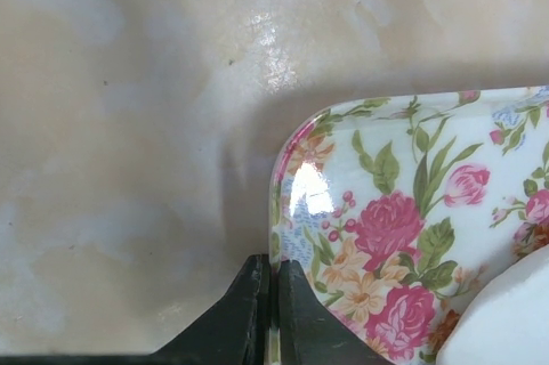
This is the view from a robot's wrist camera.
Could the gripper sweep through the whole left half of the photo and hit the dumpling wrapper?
No
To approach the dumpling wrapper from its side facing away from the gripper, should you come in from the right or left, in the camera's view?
Right
